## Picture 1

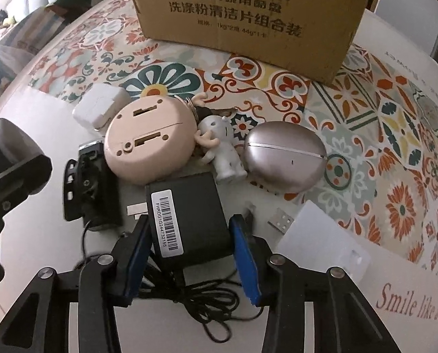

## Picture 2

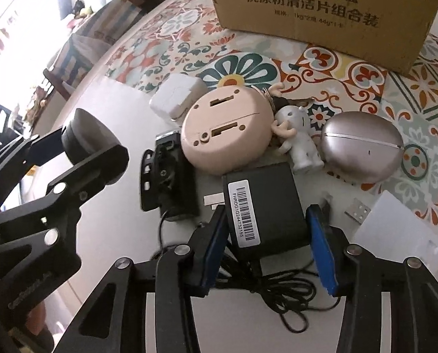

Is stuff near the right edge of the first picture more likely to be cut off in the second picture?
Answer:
yes
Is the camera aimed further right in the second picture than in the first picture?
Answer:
no
